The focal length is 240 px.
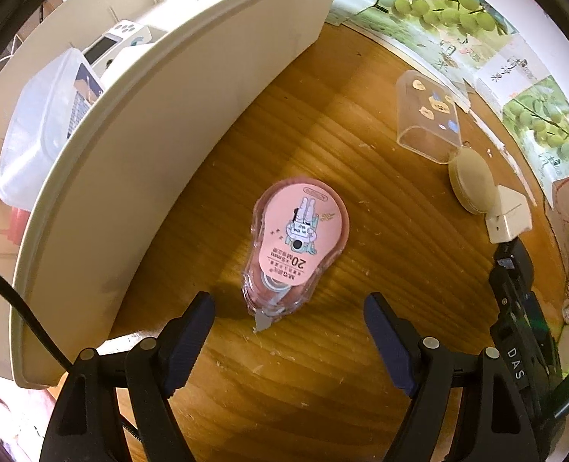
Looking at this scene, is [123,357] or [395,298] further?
[395,298]

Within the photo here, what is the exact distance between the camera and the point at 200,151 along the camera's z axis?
111mm

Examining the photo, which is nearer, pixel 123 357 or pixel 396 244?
pixel 123 357

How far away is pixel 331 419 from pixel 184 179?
172 mm

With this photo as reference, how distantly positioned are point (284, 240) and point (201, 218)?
4.9cm

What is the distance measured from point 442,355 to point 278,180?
116 millimetres

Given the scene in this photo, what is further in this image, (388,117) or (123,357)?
(388,117)

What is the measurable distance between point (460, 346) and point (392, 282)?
94 millimetres

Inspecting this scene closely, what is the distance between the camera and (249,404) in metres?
0.112

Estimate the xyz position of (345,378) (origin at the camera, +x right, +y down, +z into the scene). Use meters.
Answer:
(0.037, 0.090, 0.120)

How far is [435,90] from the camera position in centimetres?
12.2

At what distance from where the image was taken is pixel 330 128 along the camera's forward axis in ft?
0.452

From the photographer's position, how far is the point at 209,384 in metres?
0.112

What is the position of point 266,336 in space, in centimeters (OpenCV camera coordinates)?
(-1.0, 5.7, 11.9)

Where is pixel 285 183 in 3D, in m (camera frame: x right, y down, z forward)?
(0.000, -0.023, 0.113)

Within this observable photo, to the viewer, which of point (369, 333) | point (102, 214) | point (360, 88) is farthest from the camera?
point (360, 88)

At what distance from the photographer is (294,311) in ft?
0.402

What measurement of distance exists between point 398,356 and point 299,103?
0.150 meters

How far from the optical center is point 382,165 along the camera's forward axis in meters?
0.138

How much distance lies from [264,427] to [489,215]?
23.0 centimetres

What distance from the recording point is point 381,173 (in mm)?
137

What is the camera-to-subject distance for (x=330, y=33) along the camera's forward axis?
0.153 m

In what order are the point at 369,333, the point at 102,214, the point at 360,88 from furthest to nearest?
the point at 360,88, the point at 369,333, the point at 102,214
